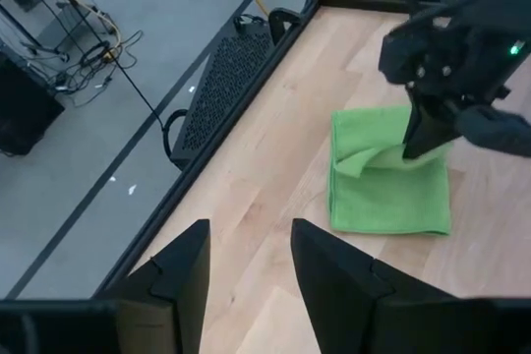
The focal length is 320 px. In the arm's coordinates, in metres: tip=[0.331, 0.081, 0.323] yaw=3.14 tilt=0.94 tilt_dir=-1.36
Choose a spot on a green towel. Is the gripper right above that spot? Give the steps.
Green towel: pixel (389, 191)
Where the gripper would land: (311, 337)
Gap right in the picture ≈ 0.131 m
Gap up in the picture ≈ 0.173 m
Picture right, in the arm's axes = (cos(yaw), sin(yaw)) = (cos(3.14), sin(3.14)) = (-1.000, 0.002)
Picture up, in the arm's axes = (-sin(yaw), cos(yaw)) = (-0.002, -1.000)
Move = gap right × picture right + gap up × picture up = 0.131 × (-1.000, 0.002) + 0.173 × (-0.002, -1.000) = (-0.131, -0.173) m
Goal = tip + move = (0.331, 0.081) + (-0.131, -0.173) = (0.200, -0.092) m
Length of the move = √((-0.131)² + (-0.173)²) = 0.217 m
Lined up (within 0.02 m)? 0.217 ≥ 0.02, so no
